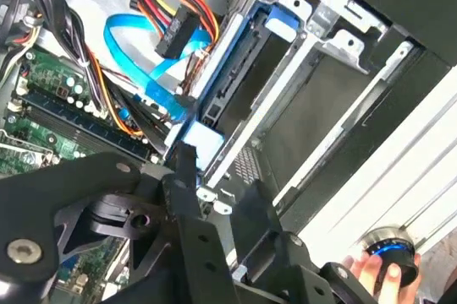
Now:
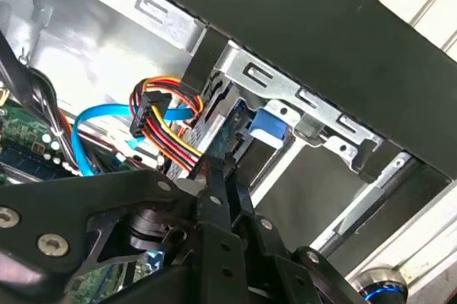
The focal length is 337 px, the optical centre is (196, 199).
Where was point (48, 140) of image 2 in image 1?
[72, 84]
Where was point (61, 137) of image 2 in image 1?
[87, 68]
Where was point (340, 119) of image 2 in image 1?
[348, 5]
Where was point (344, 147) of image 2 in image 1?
[351, 42]
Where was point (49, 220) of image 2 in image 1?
on the gripper
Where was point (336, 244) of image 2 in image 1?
[344, 140]
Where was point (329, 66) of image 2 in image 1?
out of view
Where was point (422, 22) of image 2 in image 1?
out of view
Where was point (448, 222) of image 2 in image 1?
[453, 179]
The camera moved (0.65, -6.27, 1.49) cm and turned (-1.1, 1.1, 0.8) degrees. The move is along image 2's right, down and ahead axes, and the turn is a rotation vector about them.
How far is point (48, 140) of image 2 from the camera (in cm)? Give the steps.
Same point in image 1: (72, 84)
Lens distortion: small
Without the rotation = (72, 84) rotated by (1.1, -1.1, -0.8) degrees = (62, 78)
Disparity in y = 78 − 140 = -62 px
Pixels from centre = 78 − 199 = -121 px
Depth = (focal length × move down − pixels from centre × move ahead) / disparity = (337 × (-6.27) − (-121) × 1.49) / (-62) = (-2112.99 − (-180.29)) / (-62) = -1932.7 / (-62) = 31.2 cm
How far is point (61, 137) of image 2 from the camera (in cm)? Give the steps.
Same point in image 1: (87, 68)
Lens distortion: small
Without the rotation = (87, 68) rotated by (1.1, -1.1, -0.8) degrees = (77, 61)
Disparity in y = 61 − 137 = -76 px
Pixels from centre = 61 − 199 = -138 px
Depth = (focal length × move down − pixels from centre × move ahead) / disparity = (337 × (-6.27) − (-138) × 1.49) / (-76) = (-2112.99 − (-205.62)) / (-76) = -1907.37 / (-76) = 25.1 cm
